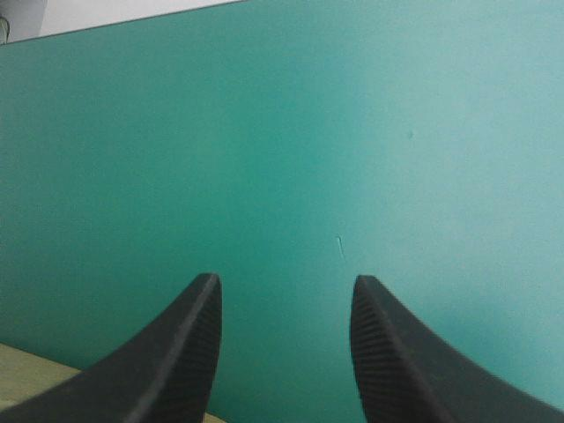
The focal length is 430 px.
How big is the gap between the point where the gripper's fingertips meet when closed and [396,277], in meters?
0.174

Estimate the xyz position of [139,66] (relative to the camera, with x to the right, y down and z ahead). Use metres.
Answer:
(-0.138, -0.121, 0.426)

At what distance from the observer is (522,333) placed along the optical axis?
0.244 meters

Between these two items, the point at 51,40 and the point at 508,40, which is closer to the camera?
the point at 508,40

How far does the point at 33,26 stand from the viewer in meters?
0.509

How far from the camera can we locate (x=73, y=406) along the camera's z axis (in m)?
0.061

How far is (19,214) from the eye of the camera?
0.431 m

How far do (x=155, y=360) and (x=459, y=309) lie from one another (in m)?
0.226

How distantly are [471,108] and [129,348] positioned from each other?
27.3 centimetres

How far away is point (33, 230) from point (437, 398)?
43.4 centimetres

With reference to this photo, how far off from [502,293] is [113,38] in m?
0.418

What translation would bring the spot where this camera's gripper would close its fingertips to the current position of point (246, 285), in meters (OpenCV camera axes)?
(-0.027, 0.037, 0.198)

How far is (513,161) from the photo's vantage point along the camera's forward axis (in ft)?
0.888

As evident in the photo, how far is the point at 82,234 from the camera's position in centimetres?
39.2

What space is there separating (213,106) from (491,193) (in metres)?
0.231

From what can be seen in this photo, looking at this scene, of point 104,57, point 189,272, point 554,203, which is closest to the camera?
point 554,203

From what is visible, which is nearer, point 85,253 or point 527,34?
point 527,34

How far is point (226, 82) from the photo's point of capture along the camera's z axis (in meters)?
0.383

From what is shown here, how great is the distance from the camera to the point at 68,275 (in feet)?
1.261

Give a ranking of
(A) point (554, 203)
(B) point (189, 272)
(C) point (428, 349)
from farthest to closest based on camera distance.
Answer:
(B) point (189, 272) > (A) point (554, 203) > (C) point (428, 349)

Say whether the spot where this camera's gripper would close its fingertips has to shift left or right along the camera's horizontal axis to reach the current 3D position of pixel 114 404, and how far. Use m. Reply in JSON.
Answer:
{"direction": "left", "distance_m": 0.025}

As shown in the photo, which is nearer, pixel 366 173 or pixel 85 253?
pixel 366 173

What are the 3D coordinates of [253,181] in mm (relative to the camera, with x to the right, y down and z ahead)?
(-22, -8, 343)

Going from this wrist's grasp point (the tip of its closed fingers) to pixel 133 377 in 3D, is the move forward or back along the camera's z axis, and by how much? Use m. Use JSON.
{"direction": "back", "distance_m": 0.051}

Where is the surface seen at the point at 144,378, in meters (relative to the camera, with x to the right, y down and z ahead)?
(-0.022, 0.030, 0.071)

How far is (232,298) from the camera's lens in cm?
32.1

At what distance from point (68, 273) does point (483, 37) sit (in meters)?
0.380
